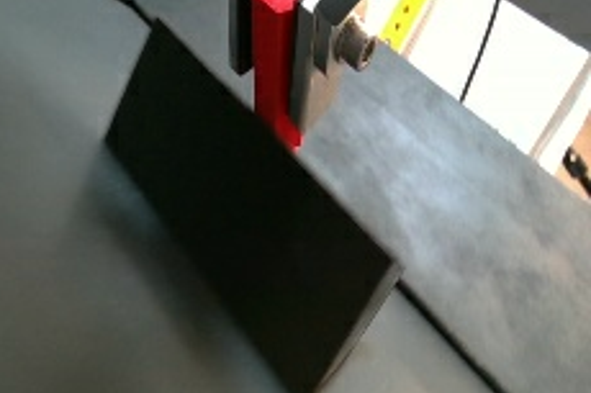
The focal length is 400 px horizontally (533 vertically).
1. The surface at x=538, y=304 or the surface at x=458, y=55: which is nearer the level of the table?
the surface at x=538, y=304
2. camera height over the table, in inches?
roughly 2.6 inches
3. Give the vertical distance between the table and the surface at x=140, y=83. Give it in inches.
roughly 1.0 inches
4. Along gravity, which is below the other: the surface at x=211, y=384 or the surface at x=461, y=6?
the surface at x=211, y=384
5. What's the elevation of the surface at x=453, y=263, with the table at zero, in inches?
roughly 1.5 inches
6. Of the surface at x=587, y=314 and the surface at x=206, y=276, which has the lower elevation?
the surface at x=206, y=276
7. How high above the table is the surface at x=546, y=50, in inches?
roughly 9.6 inches
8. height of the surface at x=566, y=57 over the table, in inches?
roughly 9.6 inches
